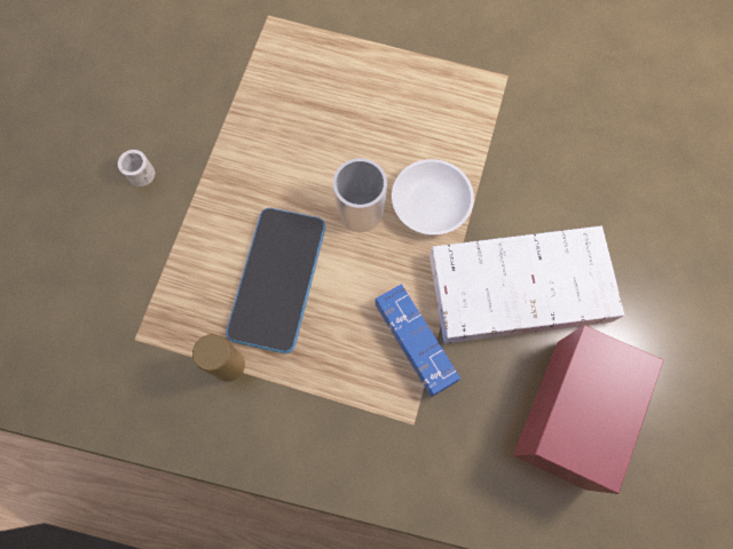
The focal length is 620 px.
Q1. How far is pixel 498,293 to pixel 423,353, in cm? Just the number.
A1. 10

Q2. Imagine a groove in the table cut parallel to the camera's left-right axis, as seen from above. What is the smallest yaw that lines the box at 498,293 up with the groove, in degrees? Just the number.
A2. 7

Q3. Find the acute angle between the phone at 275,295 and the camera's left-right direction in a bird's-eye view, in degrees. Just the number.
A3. 78

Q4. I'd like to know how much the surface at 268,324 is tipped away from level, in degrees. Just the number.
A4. 0

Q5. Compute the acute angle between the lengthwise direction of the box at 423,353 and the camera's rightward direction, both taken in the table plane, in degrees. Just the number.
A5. 60

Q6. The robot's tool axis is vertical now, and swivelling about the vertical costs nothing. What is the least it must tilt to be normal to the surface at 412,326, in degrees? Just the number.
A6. 0

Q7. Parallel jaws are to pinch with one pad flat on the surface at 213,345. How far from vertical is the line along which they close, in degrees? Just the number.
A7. 0

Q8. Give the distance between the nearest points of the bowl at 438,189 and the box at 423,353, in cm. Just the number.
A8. 6

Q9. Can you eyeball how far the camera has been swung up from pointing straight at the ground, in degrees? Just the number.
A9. 17

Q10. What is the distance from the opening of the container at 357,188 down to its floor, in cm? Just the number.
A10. 7

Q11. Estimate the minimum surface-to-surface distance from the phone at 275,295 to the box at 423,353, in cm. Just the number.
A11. 7

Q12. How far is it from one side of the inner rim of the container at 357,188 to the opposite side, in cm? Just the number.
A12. 5

